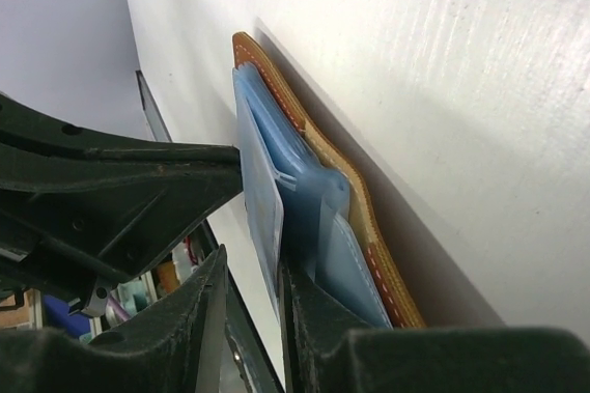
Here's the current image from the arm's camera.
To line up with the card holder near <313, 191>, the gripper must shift right.
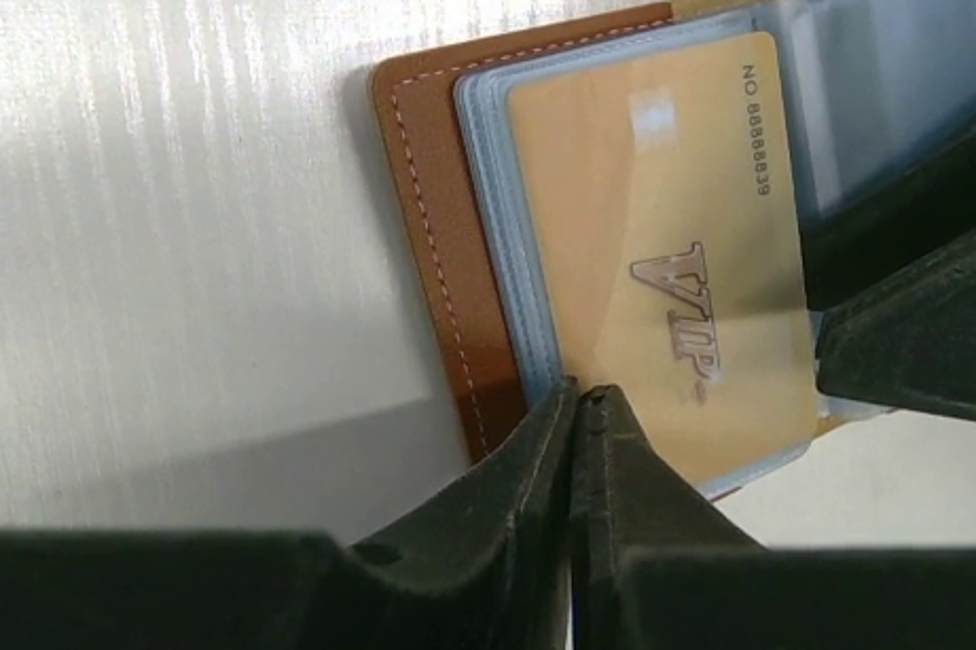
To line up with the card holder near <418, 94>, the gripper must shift left.
